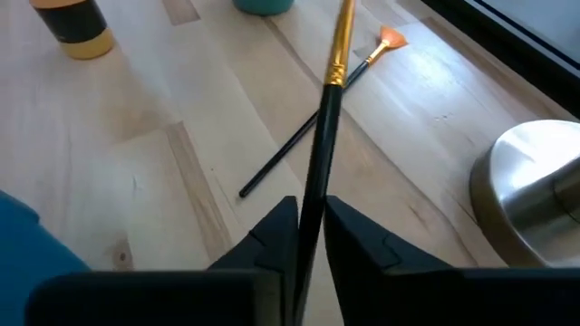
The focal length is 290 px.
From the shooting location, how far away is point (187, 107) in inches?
7.27

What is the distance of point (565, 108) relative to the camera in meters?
0.19

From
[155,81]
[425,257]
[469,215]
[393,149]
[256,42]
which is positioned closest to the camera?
[425,257]

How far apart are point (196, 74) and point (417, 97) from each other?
150mm

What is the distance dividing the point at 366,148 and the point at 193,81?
121 mm

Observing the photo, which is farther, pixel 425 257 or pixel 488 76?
pixel 488 76

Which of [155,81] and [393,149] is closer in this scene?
[393,149]

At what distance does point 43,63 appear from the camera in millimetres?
202

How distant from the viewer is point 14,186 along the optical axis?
151 millimetres

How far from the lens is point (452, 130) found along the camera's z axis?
0.18 m

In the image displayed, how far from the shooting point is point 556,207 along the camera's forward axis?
13.2 centimetres

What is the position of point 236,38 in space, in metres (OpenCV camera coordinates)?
(-0.039, -0.093, 0.224)

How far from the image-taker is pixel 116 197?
0.15 metres

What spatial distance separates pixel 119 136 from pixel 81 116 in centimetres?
3.1

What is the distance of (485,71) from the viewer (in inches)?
8.33

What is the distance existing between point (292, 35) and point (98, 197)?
172 millimetres

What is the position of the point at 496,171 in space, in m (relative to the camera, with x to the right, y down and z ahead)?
(0.104, 0.005, 0.145)

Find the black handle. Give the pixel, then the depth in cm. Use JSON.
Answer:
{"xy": [315, 186], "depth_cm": 9.7}
